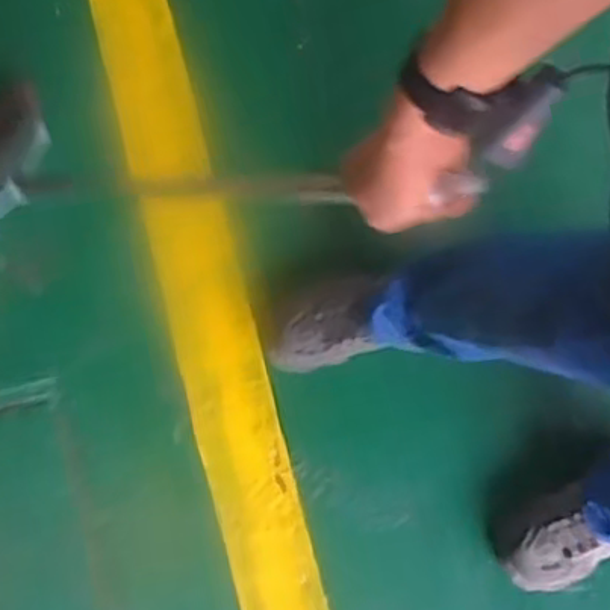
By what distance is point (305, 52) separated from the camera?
4.544 feet

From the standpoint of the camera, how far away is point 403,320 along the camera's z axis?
46.23 inches

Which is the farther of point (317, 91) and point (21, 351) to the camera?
point (317, 91)

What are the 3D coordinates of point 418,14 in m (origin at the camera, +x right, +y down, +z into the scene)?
(0.192, -0.495, 1.422)

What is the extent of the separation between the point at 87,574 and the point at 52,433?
19.4cm

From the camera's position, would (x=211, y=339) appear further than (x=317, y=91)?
No

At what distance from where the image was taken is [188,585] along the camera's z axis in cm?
123.8

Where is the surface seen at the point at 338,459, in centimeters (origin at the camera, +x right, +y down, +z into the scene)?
(4.1, 21.3, 126.8)

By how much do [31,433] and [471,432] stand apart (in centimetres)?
61.6

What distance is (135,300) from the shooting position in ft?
4.032

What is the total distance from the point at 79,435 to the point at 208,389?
19.4 centimetres

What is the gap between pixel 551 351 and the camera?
2.652 feet

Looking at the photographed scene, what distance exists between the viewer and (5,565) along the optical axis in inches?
45.15

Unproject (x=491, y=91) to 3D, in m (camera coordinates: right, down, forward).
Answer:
(0.114, -0.134, 0.534)

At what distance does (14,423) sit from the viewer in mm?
1174

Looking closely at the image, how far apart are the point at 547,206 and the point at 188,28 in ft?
2.027

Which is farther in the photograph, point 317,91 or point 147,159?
point 317,91

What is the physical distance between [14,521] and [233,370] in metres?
0.367

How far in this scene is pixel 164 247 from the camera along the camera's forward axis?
1239 mm

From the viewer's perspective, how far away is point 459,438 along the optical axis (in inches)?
49.85

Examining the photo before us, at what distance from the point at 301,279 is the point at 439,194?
0.594m
